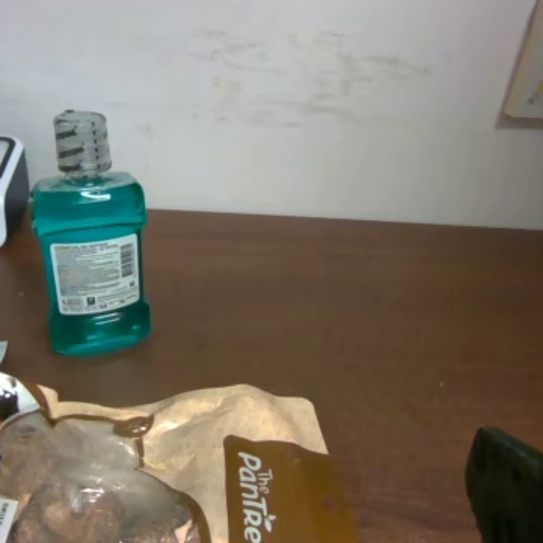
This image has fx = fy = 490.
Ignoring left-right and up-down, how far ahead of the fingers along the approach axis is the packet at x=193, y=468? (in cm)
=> 11.2
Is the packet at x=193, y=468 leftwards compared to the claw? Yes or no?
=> yes
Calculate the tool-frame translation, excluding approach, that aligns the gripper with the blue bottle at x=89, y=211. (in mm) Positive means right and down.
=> [-93, 27]
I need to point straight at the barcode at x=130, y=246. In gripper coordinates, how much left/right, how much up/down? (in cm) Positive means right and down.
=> [-7.3, 5.7]
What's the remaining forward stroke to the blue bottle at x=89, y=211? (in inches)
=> 9.2
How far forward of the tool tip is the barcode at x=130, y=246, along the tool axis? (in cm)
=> 24.9
